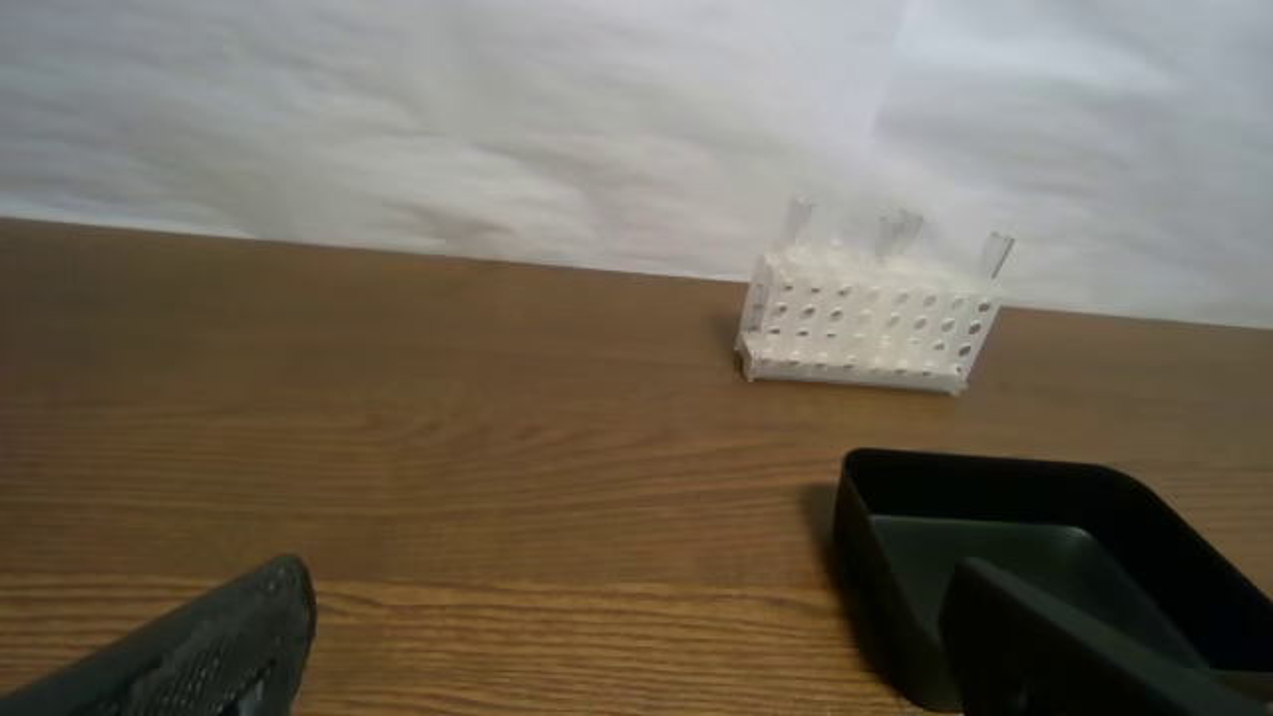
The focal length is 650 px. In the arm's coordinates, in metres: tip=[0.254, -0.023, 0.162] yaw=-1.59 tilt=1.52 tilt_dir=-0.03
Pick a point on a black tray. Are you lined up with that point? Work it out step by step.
Black tray: at (1059, 520)
Going straight down, the gripper lands: below the picture
Offset right in the picture ≈ 0.277 m
Offset up in the picture ≈ 0.226 m
Picture right, in the arm's axes = (cos(yaw), sin(yaw)) = (cos(-1.59), sin(-1.59)) = (-0.019, -1.000)
Picture up, in the arm's axes = (-sin(yaw), cos(yaw)) = (1.000, -0.019)
Move = offset right * picture right + offset up * picture up = 0.277 * (-0.019, -1.000) + 0.226 * (1.000, -0.019) = (0.221, -0.281) m
Goal = tip + move = (0.254, -0.023) + (0.221, -0.281) = (0.475, -0.304) m
Length of the move = sqrt(0.221^2 + (-0.281)^2) = 0.357 m
Lined up (within 0.02 m)? 0.357 >= 0.02, so no
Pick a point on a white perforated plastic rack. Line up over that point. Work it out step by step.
White perforated plastic rack: at (860, 317)
Going straight down, the gripper lands: below the picture
Offset right in the picture ≈ 0.179 m
Offset up in the picture ≈ 0.368 m
Picture right, in the arm's axes = (cos(yaw), sin(yaw)) = (cos(-1.59), sin(-1.59)) = (-0.019, -1.000)
Picture up, in the arm's axes = (-sin(yaw), cos(yaw)) = (1.000, -0.019)
Move = offset right * picture right + offset up * picture up = 0.179 * (-0.019, -1.000) + 0.368 * (1.000, -0.019) = (0.365, -0.186) m
Goal = tip + move = (0.254, -0.023) + (0.365, -0.186) = (0.619, -0.209) m
Length of the move = sqrt(0.365^2 + (-0.186)^2) = 0.410 m
Lined up before the move (within 0.02 m)? 0.410 >= 0.02, so no
